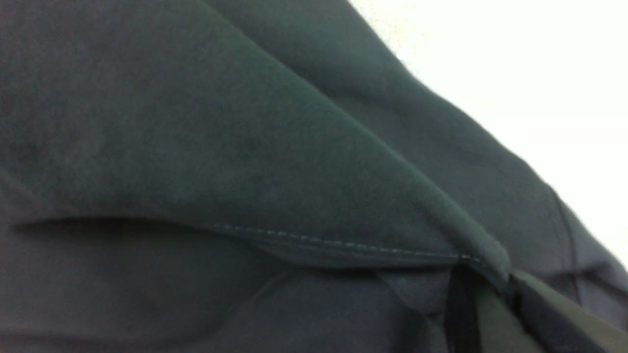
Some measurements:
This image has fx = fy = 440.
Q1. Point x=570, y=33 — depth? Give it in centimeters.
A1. 21 centimeters.

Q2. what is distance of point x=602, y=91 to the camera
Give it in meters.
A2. 0.21 meters.

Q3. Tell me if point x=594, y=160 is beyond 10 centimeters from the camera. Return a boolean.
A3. True

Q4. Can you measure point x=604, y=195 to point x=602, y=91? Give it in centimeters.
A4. 5 centimeters.

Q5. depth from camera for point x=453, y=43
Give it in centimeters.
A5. 19 centimeters.

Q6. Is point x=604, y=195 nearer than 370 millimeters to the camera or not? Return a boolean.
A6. True

